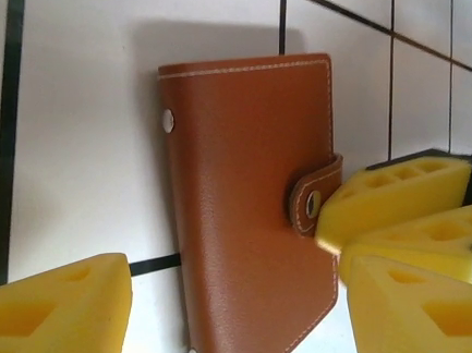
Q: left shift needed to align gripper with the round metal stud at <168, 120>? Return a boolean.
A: True
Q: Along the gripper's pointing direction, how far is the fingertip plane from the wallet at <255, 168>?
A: 1.8 in along the approach axis.
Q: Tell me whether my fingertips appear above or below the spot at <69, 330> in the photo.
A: In the photo, the fingertips are above the spot at <69, 330>.
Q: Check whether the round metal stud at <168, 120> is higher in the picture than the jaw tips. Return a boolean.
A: True.
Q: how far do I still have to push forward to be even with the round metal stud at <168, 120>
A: About 1.5 in along the axis.
